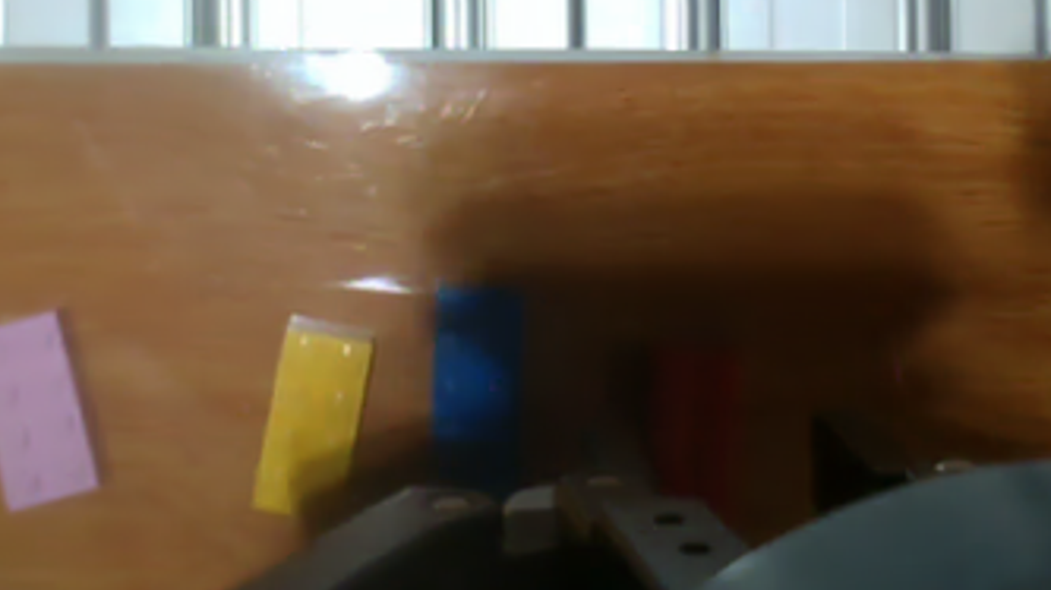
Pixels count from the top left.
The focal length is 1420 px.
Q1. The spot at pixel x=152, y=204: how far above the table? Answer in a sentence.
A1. It's 0.0 centimetres up.

